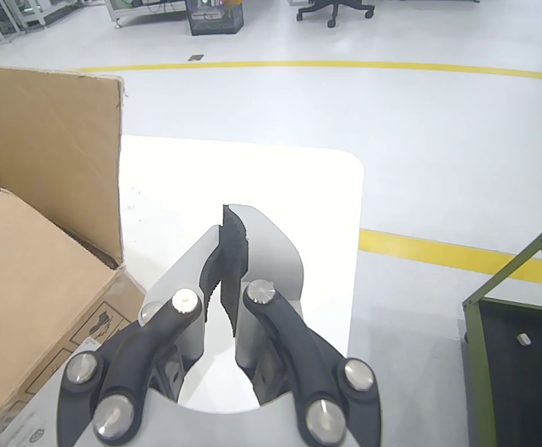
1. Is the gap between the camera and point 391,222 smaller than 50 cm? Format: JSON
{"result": false}
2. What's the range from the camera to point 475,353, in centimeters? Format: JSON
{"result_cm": 76.8}
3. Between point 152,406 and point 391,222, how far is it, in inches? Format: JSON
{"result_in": 48.2}
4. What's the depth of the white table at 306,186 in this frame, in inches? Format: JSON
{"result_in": 17.8}
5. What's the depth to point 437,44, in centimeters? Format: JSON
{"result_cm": 212.2}
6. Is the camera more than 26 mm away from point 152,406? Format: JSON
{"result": true}
